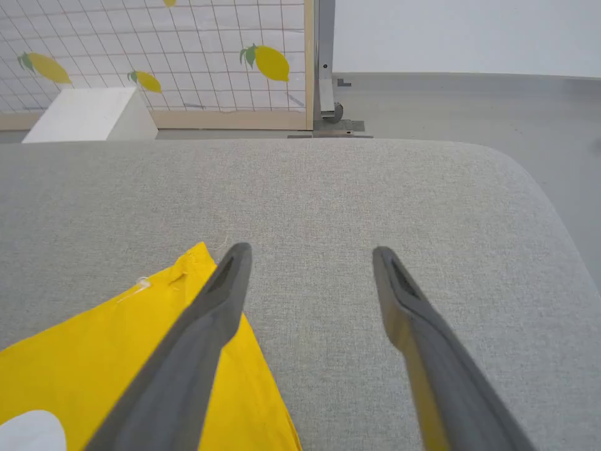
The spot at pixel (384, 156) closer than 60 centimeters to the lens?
yes
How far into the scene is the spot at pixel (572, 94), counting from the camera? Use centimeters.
I'd say 101.2 centimeters.
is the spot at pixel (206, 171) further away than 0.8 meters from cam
no
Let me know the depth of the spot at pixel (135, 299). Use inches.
About 9.9 inches from the camera.
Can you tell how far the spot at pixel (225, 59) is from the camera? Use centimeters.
I'd say 74.9 centimeters.
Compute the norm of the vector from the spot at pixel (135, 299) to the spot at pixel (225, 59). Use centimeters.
roughly 68.5 centimeters
